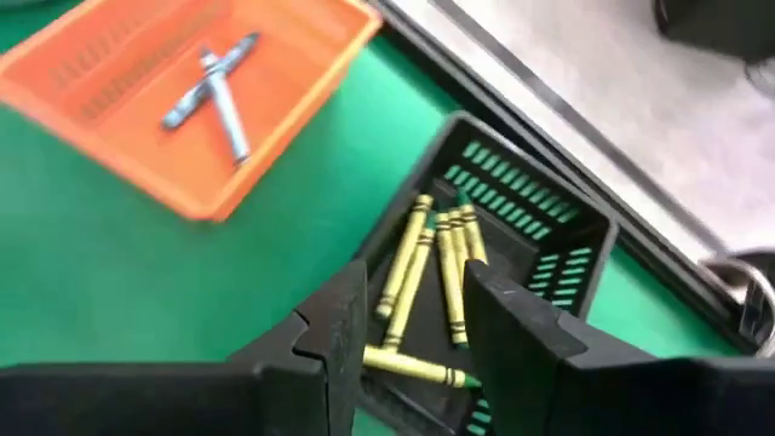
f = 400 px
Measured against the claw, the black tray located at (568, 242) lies right.
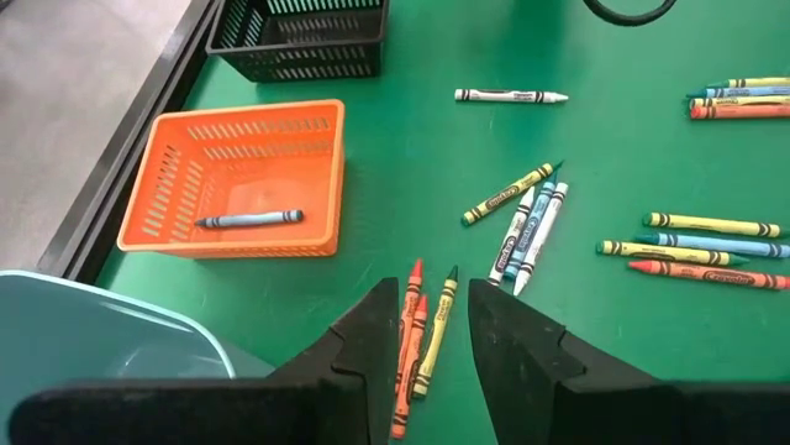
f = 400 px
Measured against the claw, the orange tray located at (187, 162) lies left.
